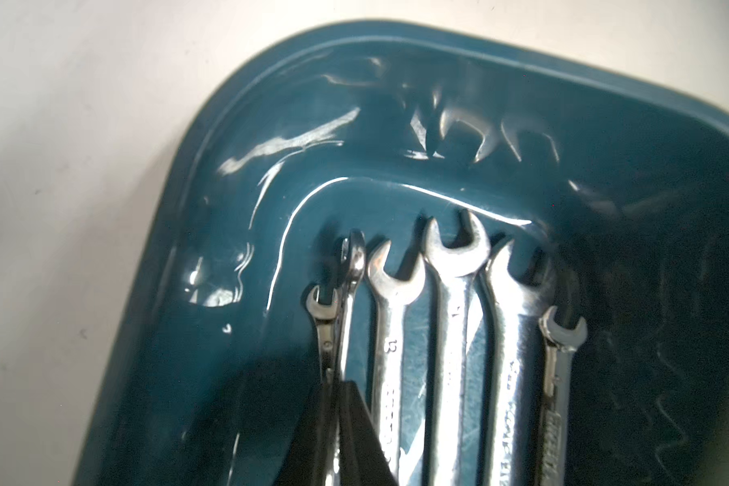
**Question:** What distance along the pointing axis separates the jaws from the small chromed wrench at 398,292, in cm? Digits only.
**Answer:** 2.8

**Question:** am I lined up on the small chromed wrench at 398,292 to within 4.9 centimetres
Write 1 for yes and 0 for no.
**Answer:** 1

